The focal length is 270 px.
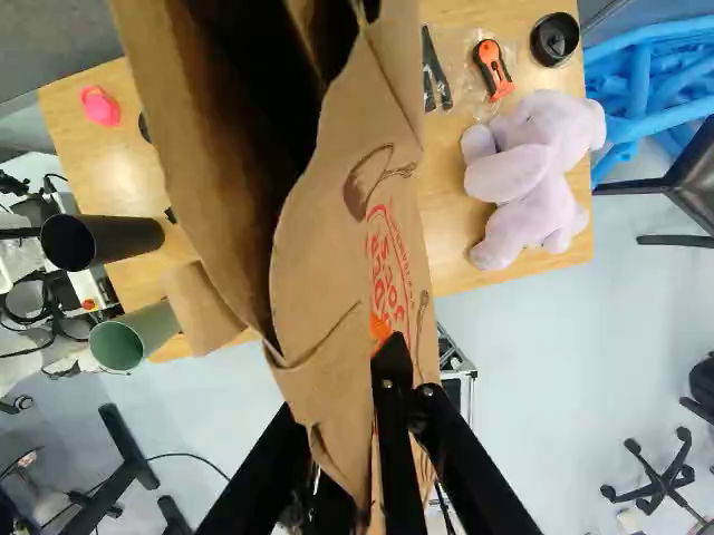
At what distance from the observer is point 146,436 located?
1.489 metres

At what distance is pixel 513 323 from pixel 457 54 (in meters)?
1.265

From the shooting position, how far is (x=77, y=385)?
55.16 inches

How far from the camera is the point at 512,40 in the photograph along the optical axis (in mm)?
490

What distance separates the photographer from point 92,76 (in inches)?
18.62

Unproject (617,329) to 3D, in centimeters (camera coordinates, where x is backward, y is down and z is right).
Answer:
(-142.4, 27.5, 136.2)

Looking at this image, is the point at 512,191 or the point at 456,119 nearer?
the point at 512,191

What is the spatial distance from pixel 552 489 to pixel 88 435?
2.850 metres

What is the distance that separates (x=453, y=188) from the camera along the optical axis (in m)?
0.553

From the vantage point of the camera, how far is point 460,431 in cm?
10.5

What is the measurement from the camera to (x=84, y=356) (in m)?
0.806

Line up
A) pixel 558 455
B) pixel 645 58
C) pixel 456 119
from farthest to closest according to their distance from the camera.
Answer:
pixel 558 455 → pixel 645 58 → pixel 456 119

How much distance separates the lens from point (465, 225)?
57.3 centimetres

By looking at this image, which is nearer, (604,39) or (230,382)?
(604,39)

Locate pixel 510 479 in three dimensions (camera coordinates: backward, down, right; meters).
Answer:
(-1.641, 1.257, 0.895)

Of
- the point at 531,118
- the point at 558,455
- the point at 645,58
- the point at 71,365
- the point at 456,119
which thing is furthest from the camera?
the point at 558,455

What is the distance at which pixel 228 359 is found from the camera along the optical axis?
54.73 inches

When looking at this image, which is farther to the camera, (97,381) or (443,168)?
(97,381)

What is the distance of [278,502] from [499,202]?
515mm

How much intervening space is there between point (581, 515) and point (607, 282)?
1663 millimetres

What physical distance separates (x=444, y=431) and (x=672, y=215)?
6.405ft

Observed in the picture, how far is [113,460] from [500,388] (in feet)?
7.534

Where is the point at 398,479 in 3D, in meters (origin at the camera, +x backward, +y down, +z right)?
(-0.089, 0.068, 0.011)
